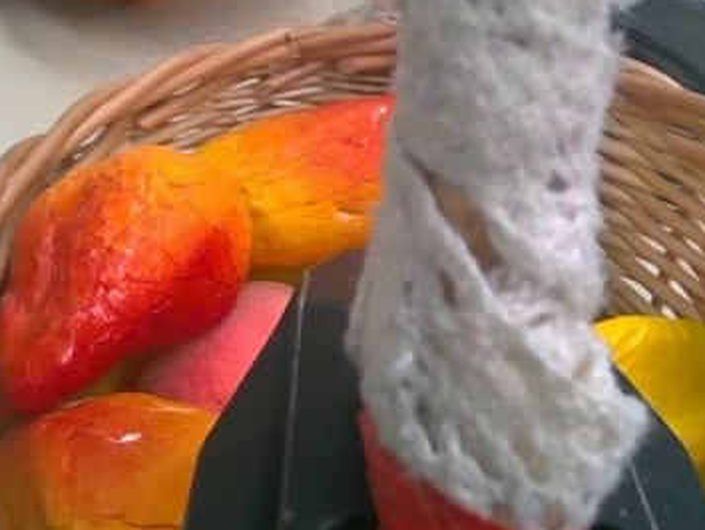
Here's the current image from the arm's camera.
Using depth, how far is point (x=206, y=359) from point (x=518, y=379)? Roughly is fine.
13 cm
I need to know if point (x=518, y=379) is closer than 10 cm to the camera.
yes
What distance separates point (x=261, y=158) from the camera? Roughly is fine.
20 cm
